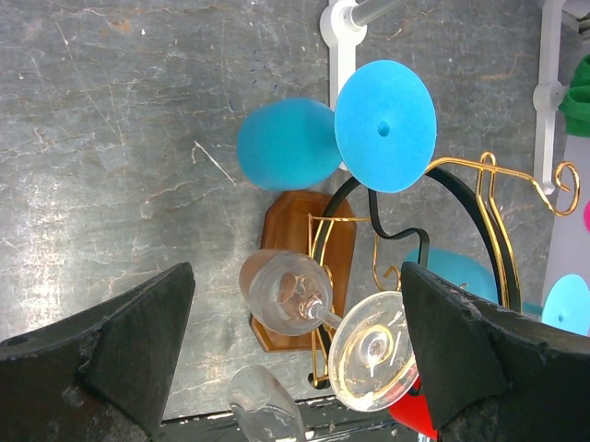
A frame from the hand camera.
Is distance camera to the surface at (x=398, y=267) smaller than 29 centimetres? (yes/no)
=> No.
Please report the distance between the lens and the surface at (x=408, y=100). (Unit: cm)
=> Approximately 21.2 centimetres.
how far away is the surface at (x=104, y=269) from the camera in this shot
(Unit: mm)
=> Approximately 380 millimetres.
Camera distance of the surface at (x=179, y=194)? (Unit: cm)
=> I'd say 40.7 centimetres.
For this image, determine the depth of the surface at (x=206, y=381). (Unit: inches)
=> 17.4 inches, roughly.
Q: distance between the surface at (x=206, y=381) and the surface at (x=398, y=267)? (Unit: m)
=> About 0.325 metres apart.
